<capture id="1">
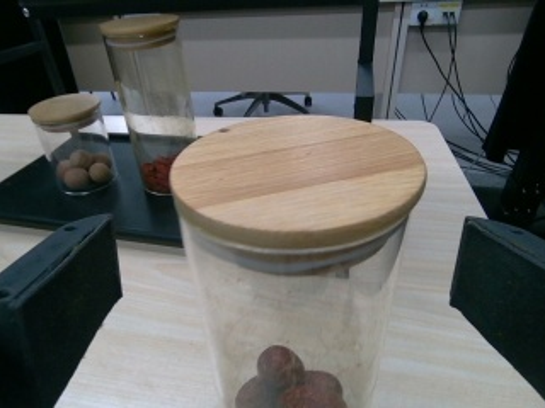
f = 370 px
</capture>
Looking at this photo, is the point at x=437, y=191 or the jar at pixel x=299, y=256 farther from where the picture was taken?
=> The point at x=437, y=191
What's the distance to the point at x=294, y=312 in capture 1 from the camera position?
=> 9.5 centimeters
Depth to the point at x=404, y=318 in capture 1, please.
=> 24.7 centimeters
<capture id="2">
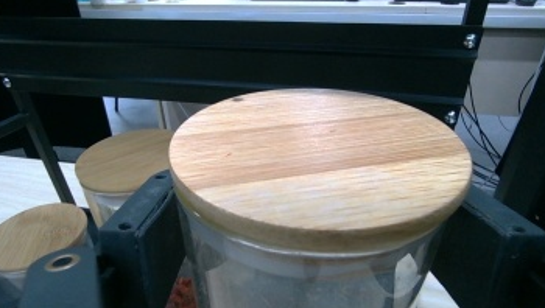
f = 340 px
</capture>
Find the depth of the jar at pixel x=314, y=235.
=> 5.0 centimeters
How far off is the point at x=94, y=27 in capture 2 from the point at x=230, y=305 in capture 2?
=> 27.5 centimeters
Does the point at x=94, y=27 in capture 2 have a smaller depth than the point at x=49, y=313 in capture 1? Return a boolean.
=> False
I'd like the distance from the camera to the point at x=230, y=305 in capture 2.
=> 6.6 centimeters
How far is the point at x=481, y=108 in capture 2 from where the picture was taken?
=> 143.2 centimeters
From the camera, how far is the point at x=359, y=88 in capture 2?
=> 24.1 centimeters
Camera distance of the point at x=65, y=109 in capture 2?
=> 140.1 centimeters
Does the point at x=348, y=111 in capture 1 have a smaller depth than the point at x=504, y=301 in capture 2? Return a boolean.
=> False
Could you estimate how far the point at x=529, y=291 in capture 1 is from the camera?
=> 7.5 centimeters
